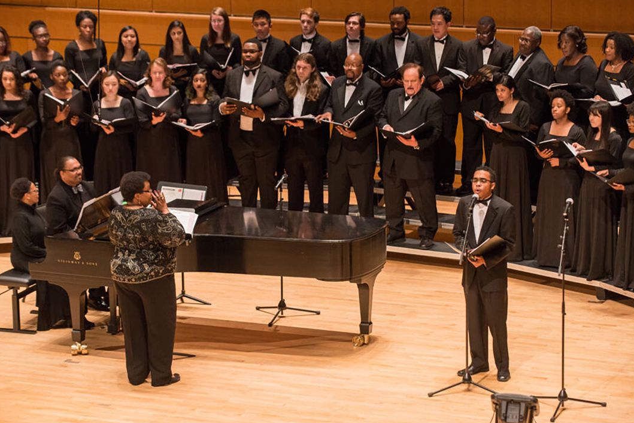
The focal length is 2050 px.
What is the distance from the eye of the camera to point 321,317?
14.1m

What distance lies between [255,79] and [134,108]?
1.12m

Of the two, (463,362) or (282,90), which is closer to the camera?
(463,362)

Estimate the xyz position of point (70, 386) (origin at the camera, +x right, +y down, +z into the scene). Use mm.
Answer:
(-1394, 992, 11613)

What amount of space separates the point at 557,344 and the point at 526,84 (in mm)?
3443

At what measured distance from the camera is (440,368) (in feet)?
39.6

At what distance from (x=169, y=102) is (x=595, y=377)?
230 inches

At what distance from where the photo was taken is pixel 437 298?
49.1 ft

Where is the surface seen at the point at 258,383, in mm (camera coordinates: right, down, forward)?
(-335, 980, 11712)

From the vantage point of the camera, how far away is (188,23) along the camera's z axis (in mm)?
22082

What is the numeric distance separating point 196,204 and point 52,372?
1931mm

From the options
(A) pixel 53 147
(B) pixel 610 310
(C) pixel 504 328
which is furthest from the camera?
(A) pixel 53 147

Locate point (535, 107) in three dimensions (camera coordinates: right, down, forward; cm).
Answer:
(168, -80, 1581)

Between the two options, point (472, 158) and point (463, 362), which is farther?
point (472, 158)

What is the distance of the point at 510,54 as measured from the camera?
53.6 ft

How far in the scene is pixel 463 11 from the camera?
21096 mm

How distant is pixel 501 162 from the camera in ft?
50.7

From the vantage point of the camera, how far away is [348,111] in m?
16.1

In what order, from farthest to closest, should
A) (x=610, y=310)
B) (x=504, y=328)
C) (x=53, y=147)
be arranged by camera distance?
(x=53, y=147)
(x=610, y=310)
(x=504, y=328)

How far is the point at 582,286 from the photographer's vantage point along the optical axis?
15.4m

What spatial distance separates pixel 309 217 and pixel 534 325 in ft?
5.62

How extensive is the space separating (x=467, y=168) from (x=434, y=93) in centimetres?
89
